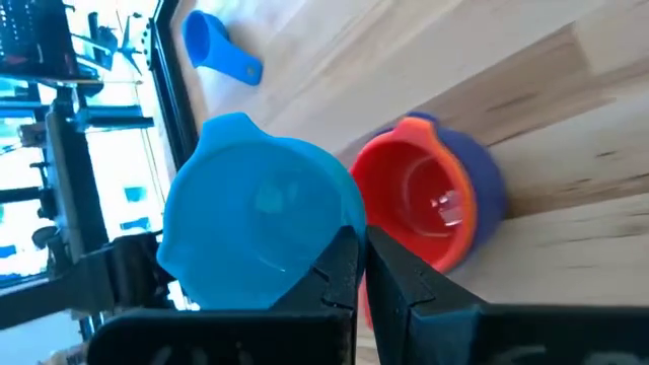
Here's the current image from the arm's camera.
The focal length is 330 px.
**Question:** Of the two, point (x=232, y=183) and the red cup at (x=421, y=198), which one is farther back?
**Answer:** The red cup at (x=421, y=198).

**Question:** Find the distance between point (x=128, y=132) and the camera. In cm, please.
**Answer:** ~319 cm.

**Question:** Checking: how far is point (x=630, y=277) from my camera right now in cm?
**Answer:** ~16 cm.

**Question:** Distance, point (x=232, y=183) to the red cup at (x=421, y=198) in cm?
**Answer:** ~13 cm.

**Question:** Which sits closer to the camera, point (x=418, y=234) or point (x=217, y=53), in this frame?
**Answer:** Point (x=418, y=234).

